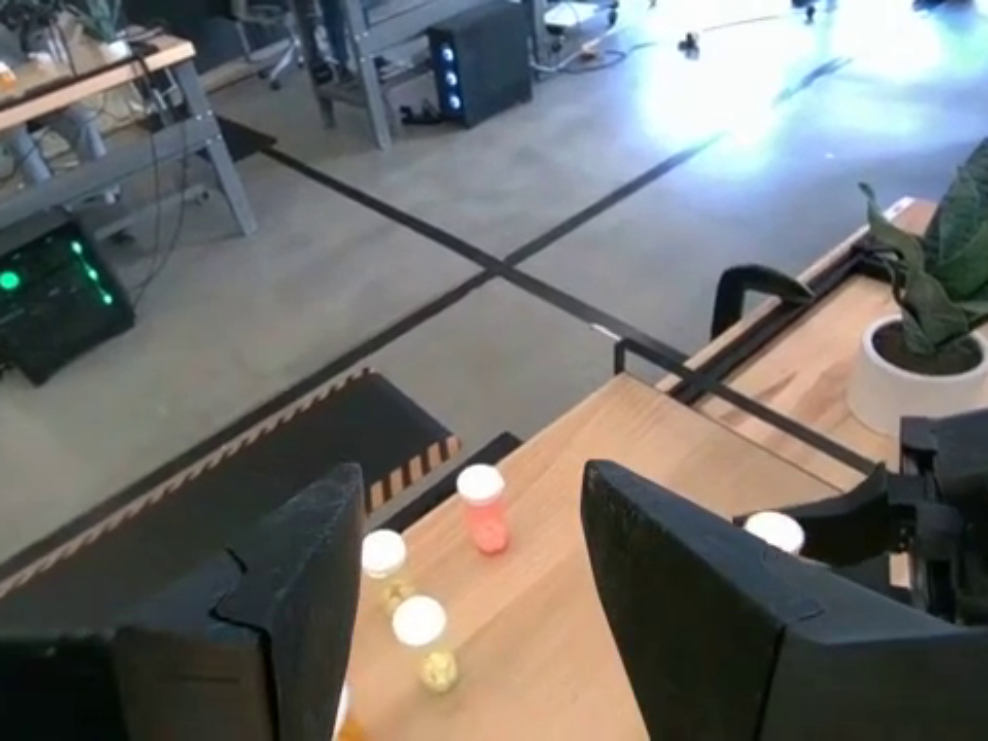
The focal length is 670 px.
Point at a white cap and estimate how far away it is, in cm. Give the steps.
Position in the image: (418, 616)
Edges: (419, 595), (419, 647)
Size in the image = 647 - 595 = 52 px
Real size: about 2.5 cm
Distance from the camera = focal length * real size / size in the image = 670 * 2.5 / 52 = 32.2 cm
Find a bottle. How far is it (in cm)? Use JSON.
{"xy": [478, 480], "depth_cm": 40.0}
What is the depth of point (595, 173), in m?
2.798
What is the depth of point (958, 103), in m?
2.660
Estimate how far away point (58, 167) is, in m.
2.811
